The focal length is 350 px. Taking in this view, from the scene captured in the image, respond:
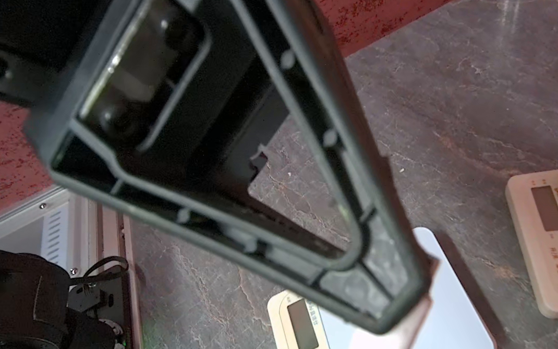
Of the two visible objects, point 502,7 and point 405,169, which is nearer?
point 405,169

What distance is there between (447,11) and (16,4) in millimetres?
602

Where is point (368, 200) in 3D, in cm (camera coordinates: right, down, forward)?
(1.7, 0.5, 6.3)

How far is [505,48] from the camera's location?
45.9 centimetres

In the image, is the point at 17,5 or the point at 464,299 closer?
the point at 17,5

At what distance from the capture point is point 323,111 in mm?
68

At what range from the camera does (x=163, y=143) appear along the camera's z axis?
86 millimetres

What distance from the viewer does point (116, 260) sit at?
1.553 ft

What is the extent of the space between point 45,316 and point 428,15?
0.605m

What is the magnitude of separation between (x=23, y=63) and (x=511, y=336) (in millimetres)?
337

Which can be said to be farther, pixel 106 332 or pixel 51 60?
pixel 106 332

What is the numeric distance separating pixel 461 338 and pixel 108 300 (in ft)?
1.265

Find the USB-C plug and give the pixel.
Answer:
(398, 344)

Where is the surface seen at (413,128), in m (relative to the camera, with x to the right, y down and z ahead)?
(0.174, -0.055, 0.435)

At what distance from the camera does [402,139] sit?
42.9 cm

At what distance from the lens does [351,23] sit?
59.2cm

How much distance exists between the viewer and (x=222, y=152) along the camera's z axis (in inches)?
4.02

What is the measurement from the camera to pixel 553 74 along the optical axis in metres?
0.404
